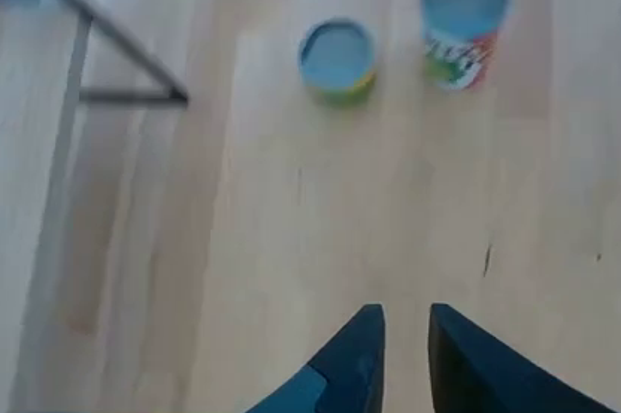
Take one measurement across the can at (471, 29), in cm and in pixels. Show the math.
True span ≈ 5.3 cm
Edge pixels: (424, 29), (499, 29)
Span in pixels = 499 - 424 = 75 px
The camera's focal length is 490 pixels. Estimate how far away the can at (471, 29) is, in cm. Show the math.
Depth = focal length * true span / span in pixels = 490 * 5.3 / 75 = 34.6 cm
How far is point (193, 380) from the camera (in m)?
0.413
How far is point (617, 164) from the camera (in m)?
0.401
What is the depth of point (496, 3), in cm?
34.6
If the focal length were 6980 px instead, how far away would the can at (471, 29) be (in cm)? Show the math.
Depth = focal length * true span / span in pixels = 6980 * 5.3 / 75 = 493.3 cm
